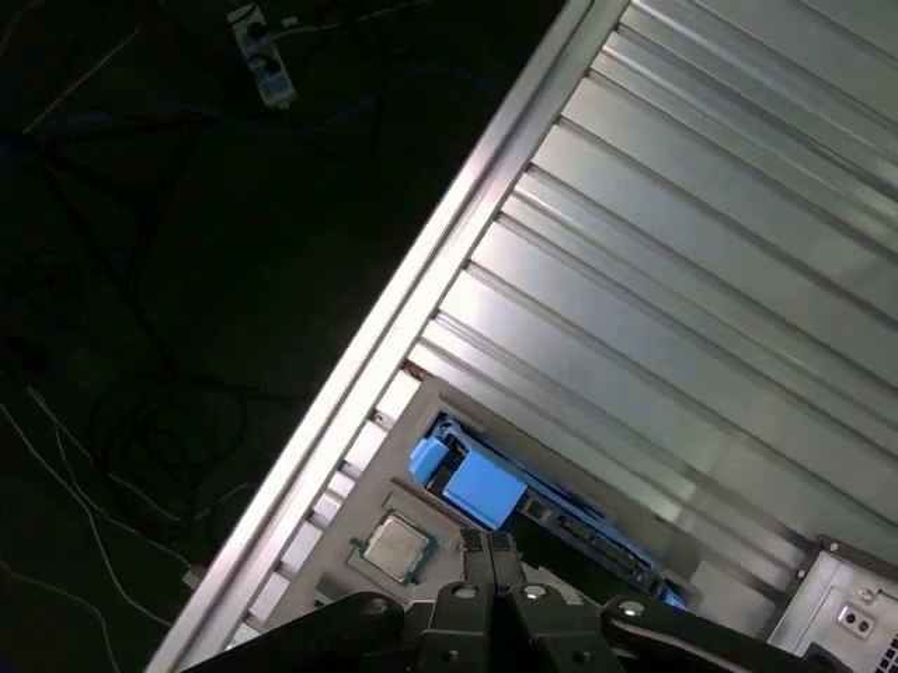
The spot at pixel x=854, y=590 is 31 mm above the table.
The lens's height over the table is 375 mm.
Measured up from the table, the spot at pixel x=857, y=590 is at 33 mm.
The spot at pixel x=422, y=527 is 17 mm above the table.
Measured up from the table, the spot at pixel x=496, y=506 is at 159 mm.
